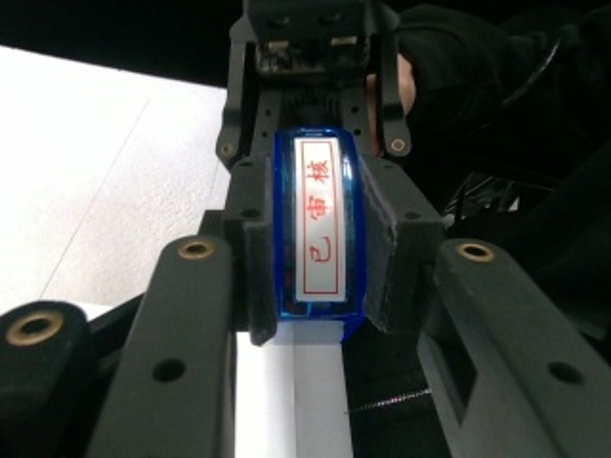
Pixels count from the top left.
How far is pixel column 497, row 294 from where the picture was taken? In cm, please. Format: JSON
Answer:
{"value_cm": 6.9}
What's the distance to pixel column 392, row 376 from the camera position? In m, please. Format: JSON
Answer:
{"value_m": 0.281}
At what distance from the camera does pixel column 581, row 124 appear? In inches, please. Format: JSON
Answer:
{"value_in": 13.7}
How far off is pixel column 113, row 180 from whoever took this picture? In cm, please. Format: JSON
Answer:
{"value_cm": 35.2}
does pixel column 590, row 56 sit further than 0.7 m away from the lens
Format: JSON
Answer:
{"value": false}
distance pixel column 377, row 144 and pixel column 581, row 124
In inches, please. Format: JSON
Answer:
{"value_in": 10.5}
